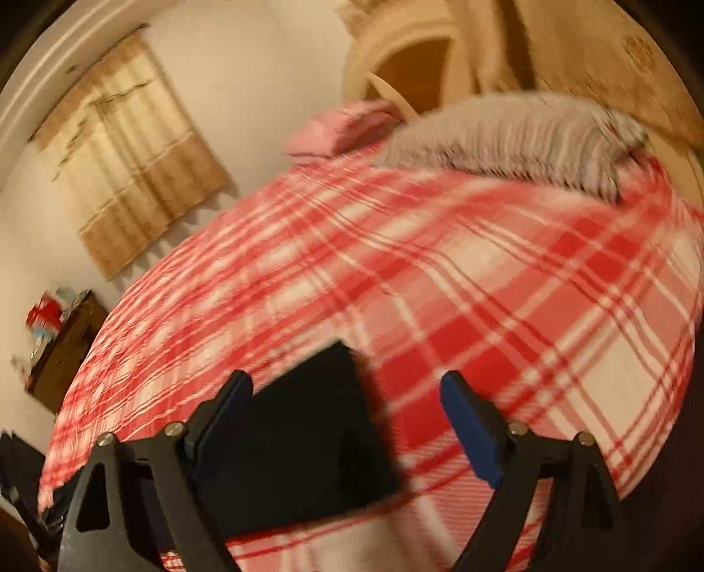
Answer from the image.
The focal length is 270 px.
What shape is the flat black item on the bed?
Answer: It is roughly four-sided, with straight edges.
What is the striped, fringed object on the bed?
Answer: It is a pillow.
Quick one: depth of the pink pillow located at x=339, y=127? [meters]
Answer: 0.927 m
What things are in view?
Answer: There is a bed with a red and white plaid cover, two pillows, a black cloth-like item, a headboard, a curtain, a piece of wooden furniture with items on it, and gripper fingers.
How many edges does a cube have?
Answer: A cube has twelve edges.
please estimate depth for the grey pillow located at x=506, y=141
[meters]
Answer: 0.322 m
